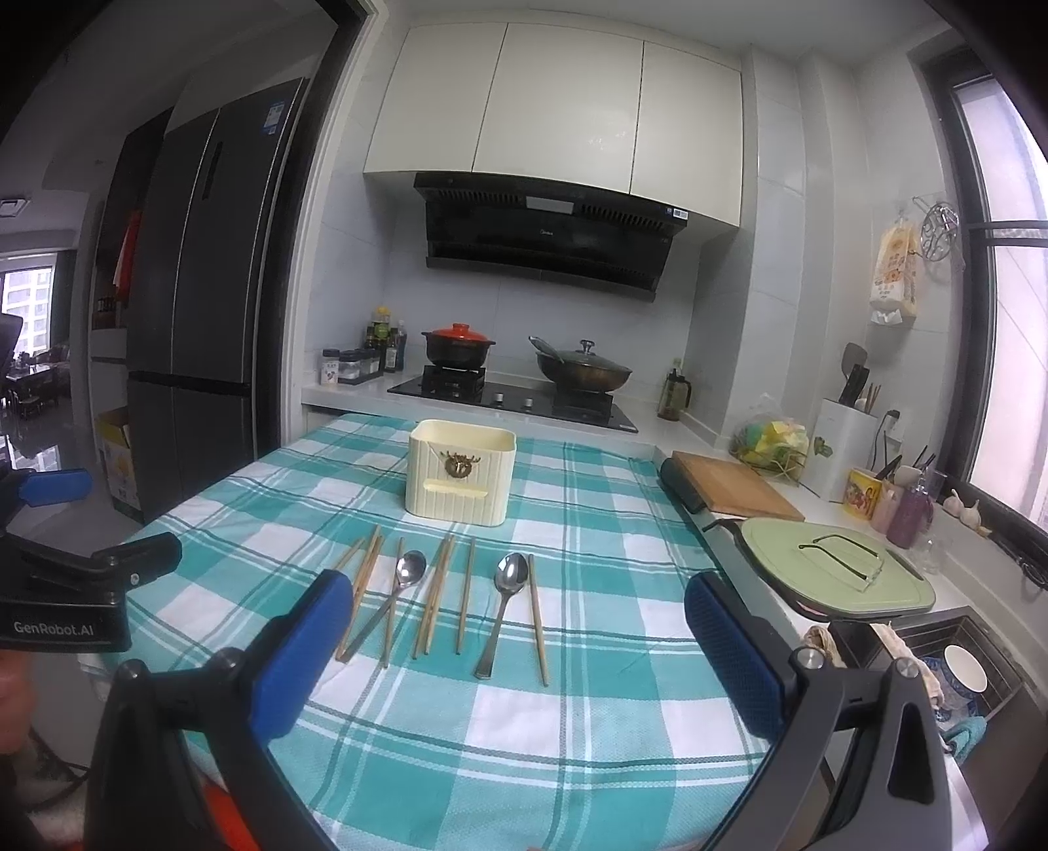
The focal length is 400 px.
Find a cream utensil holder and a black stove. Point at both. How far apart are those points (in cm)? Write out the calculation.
Cream utensil holder: at (460, 468), depth ~ 58.4 cm
Black stove: at (438, 382), depth ~ 127.3 cm
Gap across the image ~ 30.2 cm
Depth gap = 127.3 - 58.4 = 68.9 cm
Straight-line distance = sqrt(gap across the image**2 + depth gap**2) = sqrt(30.2**2 + 68.9**2) = 75.2 cm
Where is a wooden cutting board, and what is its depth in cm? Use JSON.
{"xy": [729, 489], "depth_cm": 71.1}
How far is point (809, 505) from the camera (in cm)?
75.8
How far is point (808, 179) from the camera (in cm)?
80.7
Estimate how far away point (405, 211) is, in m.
1.414
